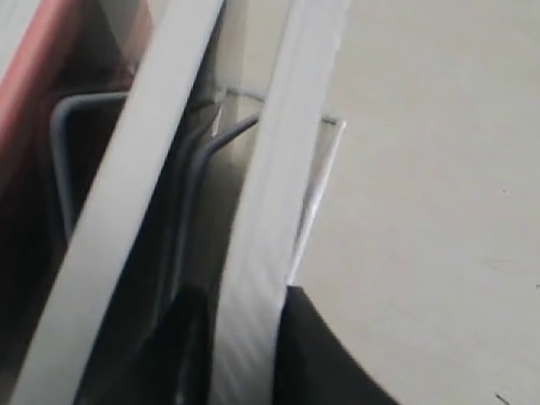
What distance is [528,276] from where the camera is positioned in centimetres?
31.2

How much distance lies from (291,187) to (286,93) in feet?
0.062

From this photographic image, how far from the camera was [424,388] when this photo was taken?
30.0cm

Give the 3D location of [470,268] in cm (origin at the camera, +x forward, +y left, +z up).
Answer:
(31.3, -10.3, -3.4)

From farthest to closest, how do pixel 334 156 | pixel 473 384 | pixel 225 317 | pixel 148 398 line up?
pixel 334 156 > pixel 473 384 > pixel 225 317 > pixel 148 398

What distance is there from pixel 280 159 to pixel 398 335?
22.1 cm

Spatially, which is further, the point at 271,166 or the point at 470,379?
the point at 470,379

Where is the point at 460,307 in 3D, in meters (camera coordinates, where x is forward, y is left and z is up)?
(0.308, -0.097, -0.053)

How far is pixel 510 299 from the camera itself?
1.014ft

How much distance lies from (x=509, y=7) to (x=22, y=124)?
0.308 metres

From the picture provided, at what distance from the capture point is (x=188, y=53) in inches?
4.62

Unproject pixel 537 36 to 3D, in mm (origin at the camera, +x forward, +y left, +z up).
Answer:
(342, -153, 95)

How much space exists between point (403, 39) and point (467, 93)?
48 millimetres

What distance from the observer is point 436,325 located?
306 millimetres

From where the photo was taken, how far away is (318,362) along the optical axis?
89 mm

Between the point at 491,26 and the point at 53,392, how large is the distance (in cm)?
32.4

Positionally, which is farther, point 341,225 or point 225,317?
point 341,225

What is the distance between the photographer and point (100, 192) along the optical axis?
10.9 cm

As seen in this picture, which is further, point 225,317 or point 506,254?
point 506,254

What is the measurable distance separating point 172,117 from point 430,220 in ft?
0.759

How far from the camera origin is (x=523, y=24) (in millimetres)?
344

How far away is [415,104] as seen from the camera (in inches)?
13.14

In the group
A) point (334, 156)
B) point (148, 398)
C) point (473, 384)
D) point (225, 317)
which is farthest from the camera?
point (334, 156)
